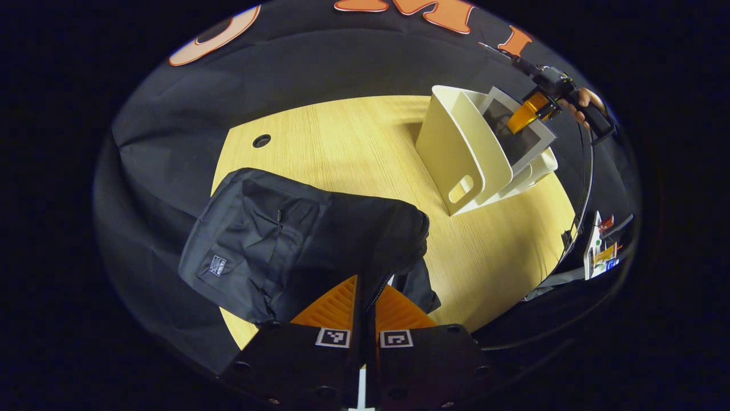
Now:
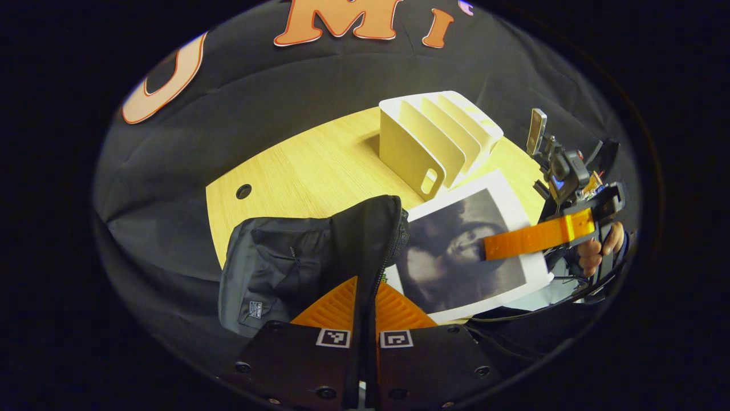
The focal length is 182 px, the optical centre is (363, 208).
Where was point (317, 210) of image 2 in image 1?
[326, 180]
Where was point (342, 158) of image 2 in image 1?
[375, 135]
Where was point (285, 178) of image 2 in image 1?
[307, 139]
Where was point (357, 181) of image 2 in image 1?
[381, 163]
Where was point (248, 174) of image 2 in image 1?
[274, 126]
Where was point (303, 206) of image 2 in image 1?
[313, 172]
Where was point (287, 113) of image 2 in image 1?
[334, 75]
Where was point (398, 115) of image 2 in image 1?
[452, 106]
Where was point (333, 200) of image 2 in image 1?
[347, 174]
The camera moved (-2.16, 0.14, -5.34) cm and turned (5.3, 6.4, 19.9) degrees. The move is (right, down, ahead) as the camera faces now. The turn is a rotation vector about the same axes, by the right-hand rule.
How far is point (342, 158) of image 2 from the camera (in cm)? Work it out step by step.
In image 1: (375, 135)
Lens distortion: too large to triangulate
Estimated depth ≈ 47.0 cm
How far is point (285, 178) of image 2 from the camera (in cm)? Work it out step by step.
In image 1: (307, 139)
Lens distortion: too large to triangulate
Estimated depth ≈ 43.5 cm
